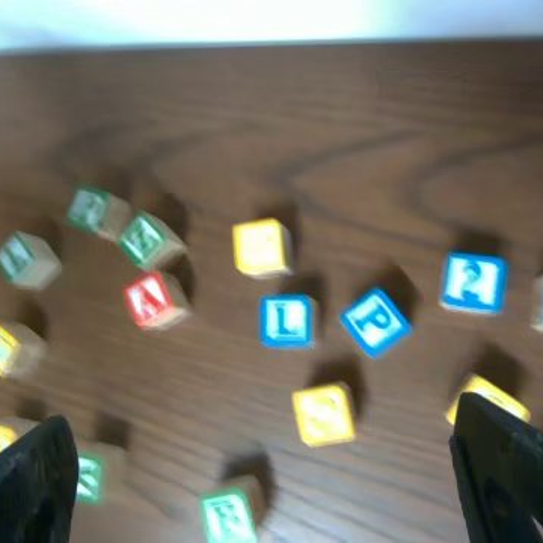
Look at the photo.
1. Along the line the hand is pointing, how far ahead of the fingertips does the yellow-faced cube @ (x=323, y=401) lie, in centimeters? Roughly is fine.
16 centimeters in the pointing direction.
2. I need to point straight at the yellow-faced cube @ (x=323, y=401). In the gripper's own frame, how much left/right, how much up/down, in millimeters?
Shift 42 millimeters to the right and 119 millimeters down.
